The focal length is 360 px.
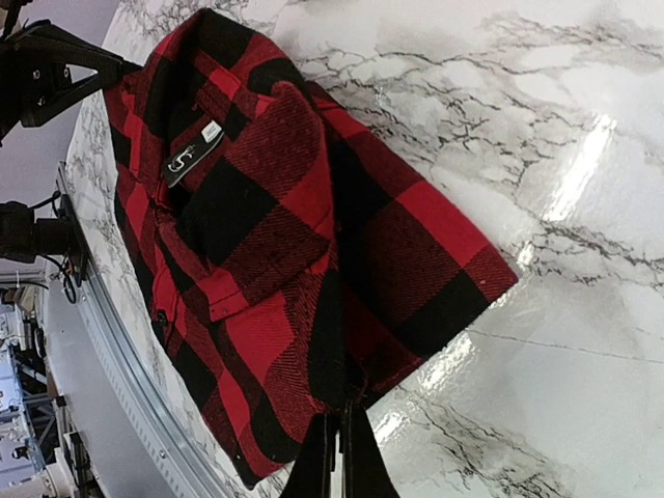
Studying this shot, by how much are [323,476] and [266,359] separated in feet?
0.324

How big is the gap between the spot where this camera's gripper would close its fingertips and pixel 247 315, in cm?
8.5

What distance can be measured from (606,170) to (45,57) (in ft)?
1.044

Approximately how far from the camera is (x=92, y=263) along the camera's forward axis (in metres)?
0.435

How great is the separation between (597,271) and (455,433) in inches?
3.94

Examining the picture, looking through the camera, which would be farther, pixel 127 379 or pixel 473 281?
pixel 127 379

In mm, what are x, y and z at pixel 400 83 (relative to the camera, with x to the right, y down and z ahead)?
(40, -84, 169)

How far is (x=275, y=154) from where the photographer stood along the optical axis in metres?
0.138

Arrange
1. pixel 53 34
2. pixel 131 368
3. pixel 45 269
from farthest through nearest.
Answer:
pixel 45 269 → pixel 131 368 → pixel 53 34

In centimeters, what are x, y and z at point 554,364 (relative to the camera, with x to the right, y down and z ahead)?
(10.0, 5.1, 12.6)

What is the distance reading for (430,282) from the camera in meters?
0.150

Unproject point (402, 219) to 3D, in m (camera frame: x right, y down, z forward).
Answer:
(0.035, -0.012, 0.156)

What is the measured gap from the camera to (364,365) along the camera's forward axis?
0.163 m

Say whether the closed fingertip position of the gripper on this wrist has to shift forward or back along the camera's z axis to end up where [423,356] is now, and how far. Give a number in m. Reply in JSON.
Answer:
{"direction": "forward", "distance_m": 0.061}

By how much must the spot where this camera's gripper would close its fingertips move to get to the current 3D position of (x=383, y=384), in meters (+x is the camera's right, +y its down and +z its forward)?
(0.028, 0.014, 0.068)

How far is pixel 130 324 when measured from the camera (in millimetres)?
355

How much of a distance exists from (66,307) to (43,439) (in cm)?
302.0

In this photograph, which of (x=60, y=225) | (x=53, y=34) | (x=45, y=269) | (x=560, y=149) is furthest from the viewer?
(x=45, y=269)

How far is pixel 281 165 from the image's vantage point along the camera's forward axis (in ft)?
0.454

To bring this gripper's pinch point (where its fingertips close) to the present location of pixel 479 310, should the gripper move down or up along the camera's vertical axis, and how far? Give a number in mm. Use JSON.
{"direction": "up", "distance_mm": 24}

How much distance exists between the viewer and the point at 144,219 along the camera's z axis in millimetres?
235

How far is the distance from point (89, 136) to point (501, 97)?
1.873 feet

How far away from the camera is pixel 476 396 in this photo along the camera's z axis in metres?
0.147

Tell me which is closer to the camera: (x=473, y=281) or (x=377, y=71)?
(x=473, y=281)

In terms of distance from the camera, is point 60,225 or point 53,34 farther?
point 60,225

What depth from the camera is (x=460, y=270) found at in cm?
14.5

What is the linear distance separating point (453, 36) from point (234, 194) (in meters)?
0.133
